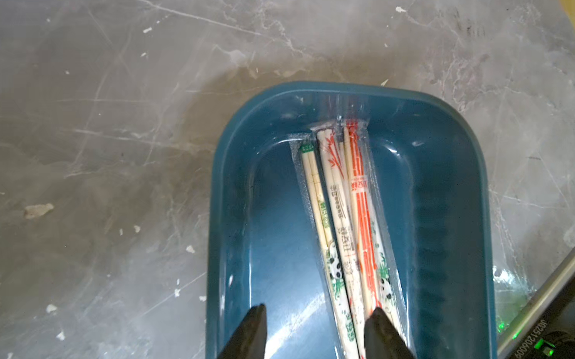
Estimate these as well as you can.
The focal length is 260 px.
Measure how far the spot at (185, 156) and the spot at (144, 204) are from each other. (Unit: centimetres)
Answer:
That's roughly 4.0 centimetres.
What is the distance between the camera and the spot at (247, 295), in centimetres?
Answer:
It's 18.6 centimetres away.
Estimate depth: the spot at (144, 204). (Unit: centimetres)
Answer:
The spot at (144, 204) sits about 18.4 centimetres away.
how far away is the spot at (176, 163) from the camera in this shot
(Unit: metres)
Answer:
It's 0.188 metres away.
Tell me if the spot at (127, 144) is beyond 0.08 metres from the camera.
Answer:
yes
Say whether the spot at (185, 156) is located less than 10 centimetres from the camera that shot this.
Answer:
no
